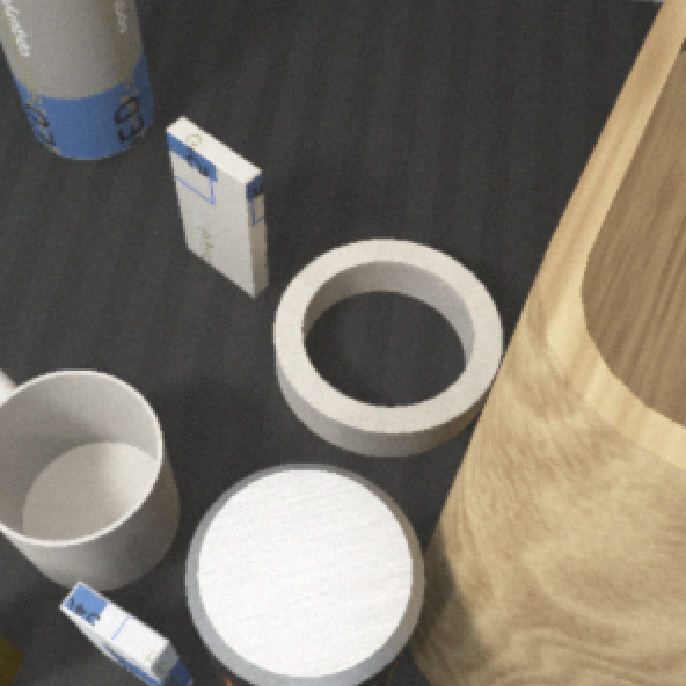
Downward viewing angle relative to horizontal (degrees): 58°
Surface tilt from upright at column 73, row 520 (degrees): 90°
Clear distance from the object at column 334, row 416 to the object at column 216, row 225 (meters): 0.018 m
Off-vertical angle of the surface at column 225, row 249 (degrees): 0°
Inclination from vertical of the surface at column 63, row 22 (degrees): 0°
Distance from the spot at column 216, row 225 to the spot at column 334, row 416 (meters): 0.105 m
